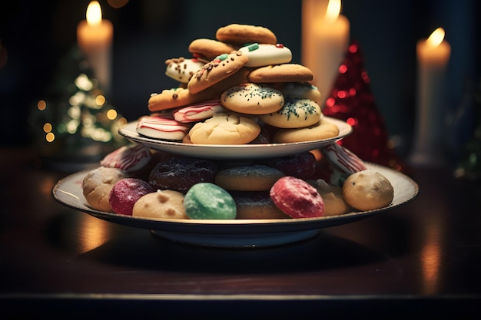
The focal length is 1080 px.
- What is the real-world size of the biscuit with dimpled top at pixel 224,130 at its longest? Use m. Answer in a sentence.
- The longest side of the biscuit with dimpled top at pixel 224,130 is approximately 0.057 m.
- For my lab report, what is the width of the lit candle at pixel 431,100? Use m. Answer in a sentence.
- To fit around the lit candle at pixel 431,100, the fingers should spread 0.033 m.
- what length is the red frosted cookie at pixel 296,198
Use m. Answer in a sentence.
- End to end, the red frosted cookie at pixel 296,198 spans about 0.044 m.
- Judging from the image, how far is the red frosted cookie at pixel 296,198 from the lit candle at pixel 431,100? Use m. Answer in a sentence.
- The estimated distance from the lit candle at pixel 431,100 to the red frosted cookie at pixel 296,198 is 0.512 m.
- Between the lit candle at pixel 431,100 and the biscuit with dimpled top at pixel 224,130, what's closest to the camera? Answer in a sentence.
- Of the lit candle at pixel 431,100 and the biscuit with dimpled top at pixel 224,130, nearest the camera position is the biscuit with dimpled top.
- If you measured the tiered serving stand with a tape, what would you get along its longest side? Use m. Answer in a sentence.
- In the real world, the longest dimension of the tiered serving stand is about 0.285 m.
